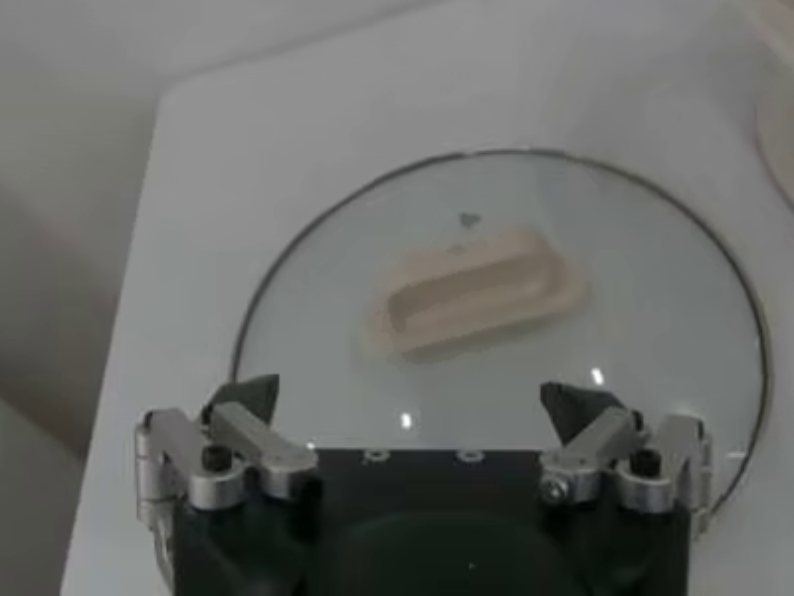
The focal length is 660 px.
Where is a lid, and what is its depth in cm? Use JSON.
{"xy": [507, 270], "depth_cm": 30.7}
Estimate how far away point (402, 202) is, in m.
0.424
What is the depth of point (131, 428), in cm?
37.2
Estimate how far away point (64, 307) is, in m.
0.759
